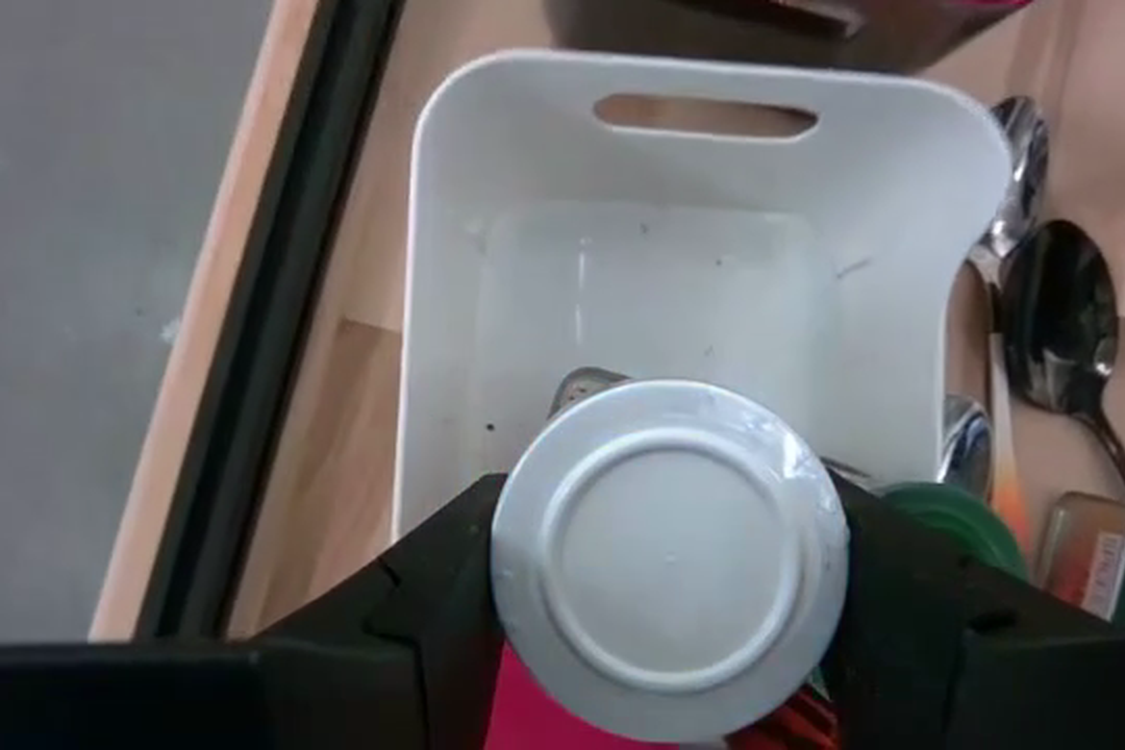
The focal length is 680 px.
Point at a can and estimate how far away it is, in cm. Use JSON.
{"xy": [667, 559], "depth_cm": 8.1}
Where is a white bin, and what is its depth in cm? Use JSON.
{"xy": [473, 253], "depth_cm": 22.5}
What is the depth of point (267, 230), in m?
0.222
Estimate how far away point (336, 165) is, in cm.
22.6
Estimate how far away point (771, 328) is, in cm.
23.2
